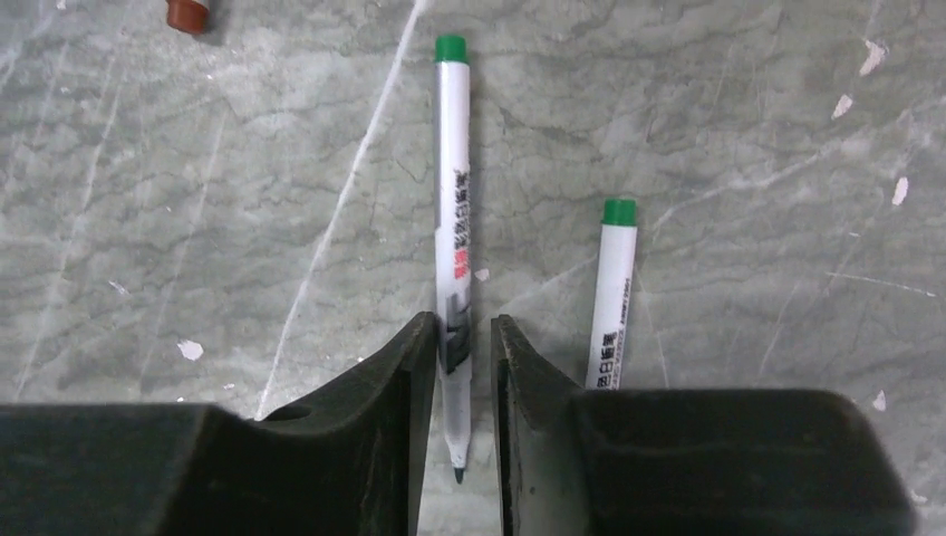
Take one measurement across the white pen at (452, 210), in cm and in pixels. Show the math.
Actual span ≈ 13.4 cm
Edges: (451, 35), (455, 473)
Span in pixels = √((455 - 451)² + (473 - 35)²) = 438 px
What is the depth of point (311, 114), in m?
0.146
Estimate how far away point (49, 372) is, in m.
0.158
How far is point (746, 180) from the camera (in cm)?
14.5
